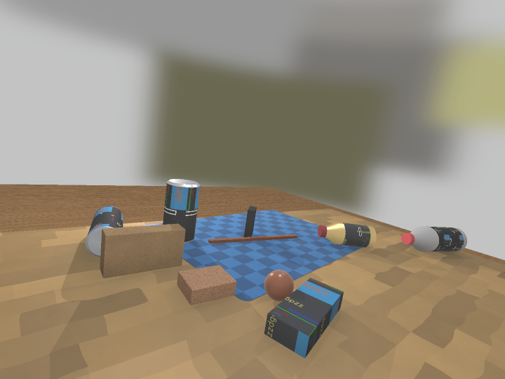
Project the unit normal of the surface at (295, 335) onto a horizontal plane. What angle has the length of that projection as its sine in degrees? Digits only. 90
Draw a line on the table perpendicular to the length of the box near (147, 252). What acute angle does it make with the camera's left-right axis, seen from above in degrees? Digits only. 52
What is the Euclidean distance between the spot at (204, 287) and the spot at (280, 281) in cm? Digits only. 10
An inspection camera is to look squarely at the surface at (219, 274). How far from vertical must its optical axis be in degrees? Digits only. 0
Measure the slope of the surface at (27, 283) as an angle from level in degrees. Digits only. 0
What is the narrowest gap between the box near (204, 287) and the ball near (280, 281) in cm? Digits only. 4
